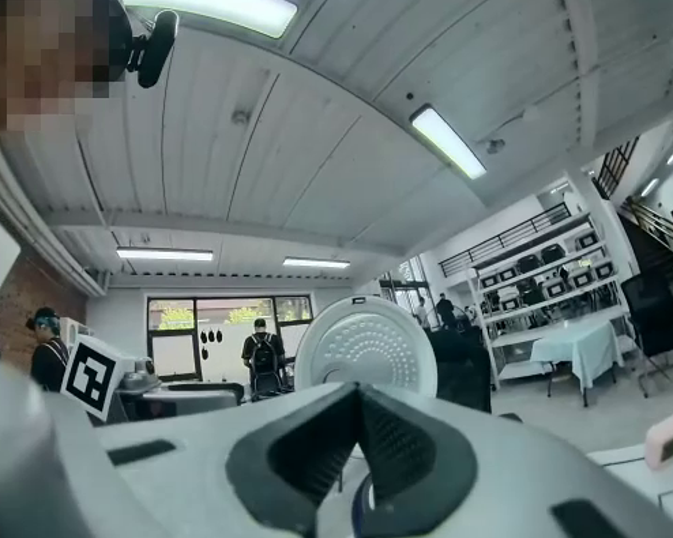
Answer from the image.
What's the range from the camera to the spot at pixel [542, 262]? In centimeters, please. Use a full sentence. From where the picture was taken, the spot at pixel [542, 262] is about 189.5 centimeters away.
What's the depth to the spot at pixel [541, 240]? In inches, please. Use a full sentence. The spot at pixel [541, 240] appears at a camera distance of 79.9 inches.
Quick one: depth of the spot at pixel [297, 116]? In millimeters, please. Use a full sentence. The spot at pixel [297, 116] has a depth from the camera of 1451 millimeters.
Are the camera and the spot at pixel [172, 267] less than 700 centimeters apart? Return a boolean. True
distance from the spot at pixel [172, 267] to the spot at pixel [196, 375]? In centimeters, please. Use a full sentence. A straight line from the spot at pixel [172, 267] to the spot at pixel [196, 375] would be 200.3 centimeters long.
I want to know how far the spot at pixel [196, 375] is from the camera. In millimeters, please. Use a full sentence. The spot at pixel [196, 375] appears at a camera distance of 3246 millimeters.
